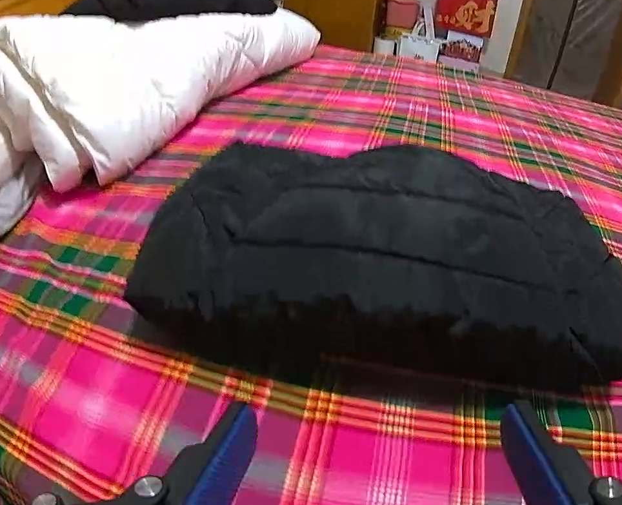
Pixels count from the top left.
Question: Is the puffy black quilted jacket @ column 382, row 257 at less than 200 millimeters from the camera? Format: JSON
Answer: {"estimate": false}

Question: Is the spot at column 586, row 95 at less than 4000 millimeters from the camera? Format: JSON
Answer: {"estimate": true}

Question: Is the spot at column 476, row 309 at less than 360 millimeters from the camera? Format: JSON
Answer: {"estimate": true}

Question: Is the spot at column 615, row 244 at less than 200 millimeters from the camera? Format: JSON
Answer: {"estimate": false}

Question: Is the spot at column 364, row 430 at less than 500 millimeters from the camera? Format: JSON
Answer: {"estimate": true}

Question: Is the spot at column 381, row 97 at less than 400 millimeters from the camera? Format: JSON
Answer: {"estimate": false}

